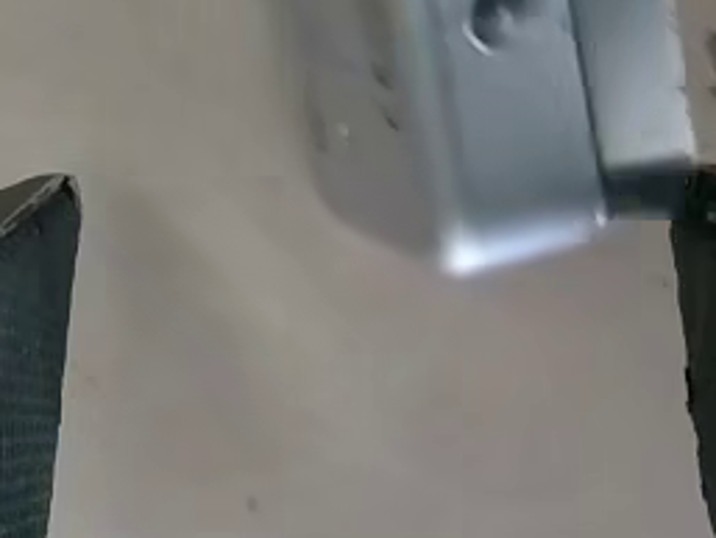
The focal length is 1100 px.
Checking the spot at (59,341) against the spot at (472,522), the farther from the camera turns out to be the spot at (472,522).
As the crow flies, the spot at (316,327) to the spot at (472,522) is three centimetres.
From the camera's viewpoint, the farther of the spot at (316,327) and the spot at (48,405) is the spot at (316,327).
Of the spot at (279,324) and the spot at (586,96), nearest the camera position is the spot at (586,96).
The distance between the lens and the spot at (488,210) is nine centimetres.
